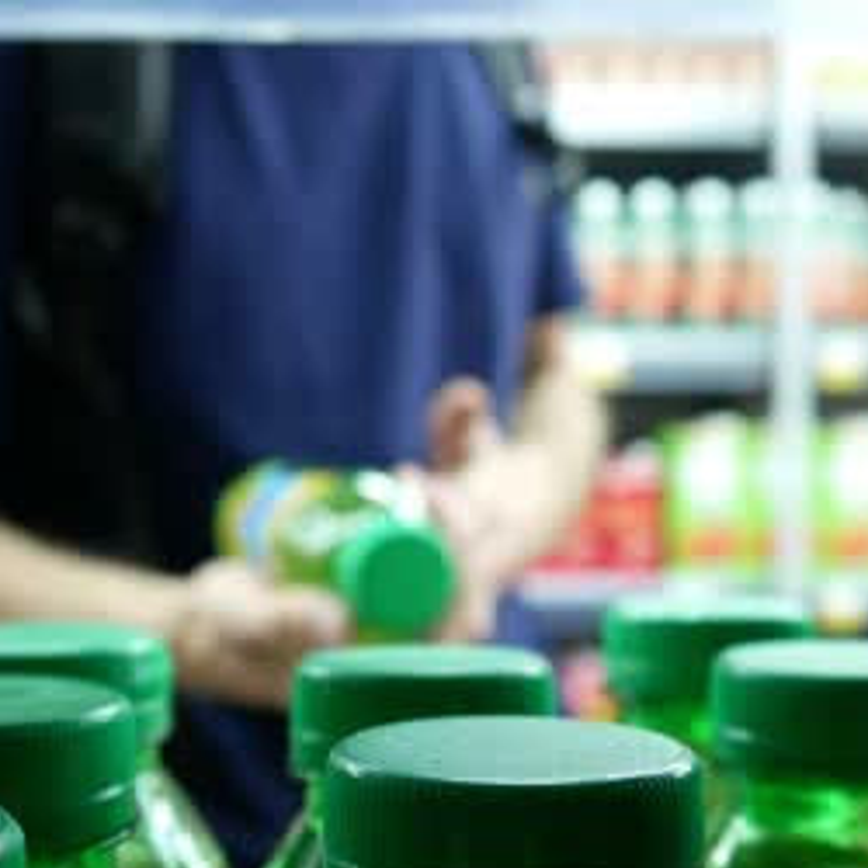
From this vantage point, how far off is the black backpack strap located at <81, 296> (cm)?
172.7 cm
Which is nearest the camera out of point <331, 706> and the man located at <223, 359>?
point <331, 706>
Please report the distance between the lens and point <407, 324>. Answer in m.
1.833 m
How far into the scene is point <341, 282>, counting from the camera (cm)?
181.7 cm
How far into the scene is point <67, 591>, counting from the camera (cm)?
168.2 cm
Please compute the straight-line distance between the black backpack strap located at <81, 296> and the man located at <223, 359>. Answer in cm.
10.7 cm
